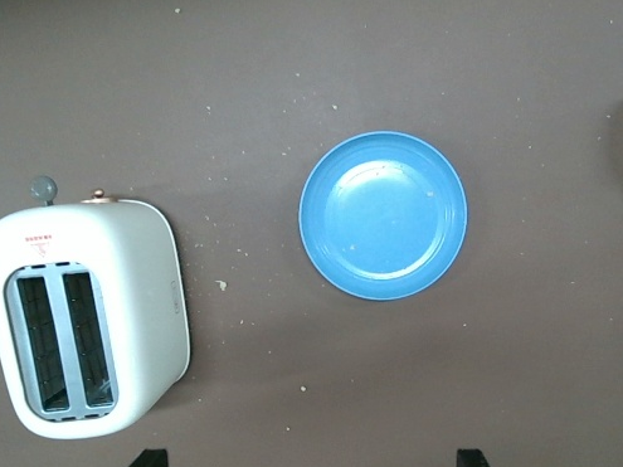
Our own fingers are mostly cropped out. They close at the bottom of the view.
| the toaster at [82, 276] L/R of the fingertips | left |
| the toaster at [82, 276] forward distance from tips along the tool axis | 30 centimetres |
